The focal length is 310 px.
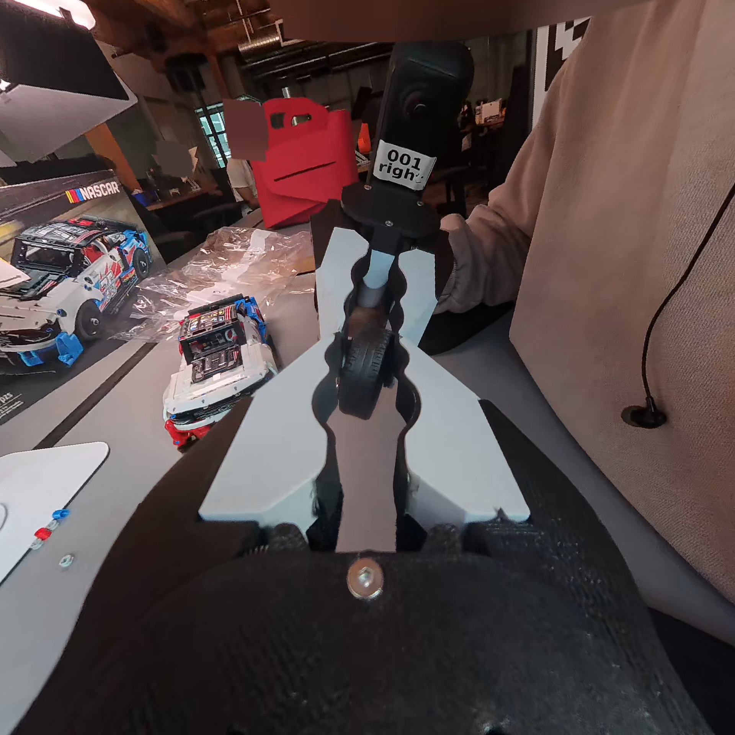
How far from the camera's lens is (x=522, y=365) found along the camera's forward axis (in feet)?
1.047

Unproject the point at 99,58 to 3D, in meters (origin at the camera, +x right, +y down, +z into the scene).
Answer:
(-0.342, -0.395, 0.394)

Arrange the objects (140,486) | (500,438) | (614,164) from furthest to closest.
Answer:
(140,486)
(614,164)
(500,438)

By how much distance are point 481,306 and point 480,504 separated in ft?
1.196

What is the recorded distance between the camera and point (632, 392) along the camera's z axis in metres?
0.183

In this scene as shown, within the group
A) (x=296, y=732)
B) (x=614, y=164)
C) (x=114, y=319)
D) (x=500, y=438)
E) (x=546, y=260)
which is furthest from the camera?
(x=114, y=319)

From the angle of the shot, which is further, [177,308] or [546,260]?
[177,308]

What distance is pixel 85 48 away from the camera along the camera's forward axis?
379 millimetres

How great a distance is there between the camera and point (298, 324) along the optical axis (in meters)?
0.495

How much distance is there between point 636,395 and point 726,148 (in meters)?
0.120

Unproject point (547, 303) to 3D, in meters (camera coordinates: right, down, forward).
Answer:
(0.151, -0.054, 0.259)

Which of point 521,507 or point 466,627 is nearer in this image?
point 466,627

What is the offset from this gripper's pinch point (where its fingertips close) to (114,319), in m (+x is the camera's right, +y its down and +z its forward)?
(-0.458, -0.073, 0.406)

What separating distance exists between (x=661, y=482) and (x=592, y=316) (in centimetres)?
10.6

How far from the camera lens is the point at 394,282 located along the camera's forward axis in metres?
0.199

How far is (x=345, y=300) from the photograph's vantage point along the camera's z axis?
0.169 meters

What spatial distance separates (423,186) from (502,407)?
7.71 inches

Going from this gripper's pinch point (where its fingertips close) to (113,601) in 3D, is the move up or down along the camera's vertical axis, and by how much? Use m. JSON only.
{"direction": "down", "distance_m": 0.053}

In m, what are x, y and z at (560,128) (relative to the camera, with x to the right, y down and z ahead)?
(0.147, -0.183, 0.235)

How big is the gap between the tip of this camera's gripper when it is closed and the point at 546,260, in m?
0.198

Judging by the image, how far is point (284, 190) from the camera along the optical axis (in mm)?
910

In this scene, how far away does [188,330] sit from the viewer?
1.259 feet

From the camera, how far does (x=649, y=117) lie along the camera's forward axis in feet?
0.550

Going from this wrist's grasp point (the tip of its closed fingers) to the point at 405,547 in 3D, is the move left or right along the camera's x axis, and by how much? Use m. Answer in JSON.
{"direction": "right", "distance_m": 0.025}

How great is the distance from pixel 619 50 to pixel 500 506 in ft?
0.946

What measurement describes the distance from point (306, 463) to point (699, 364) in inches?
7.39
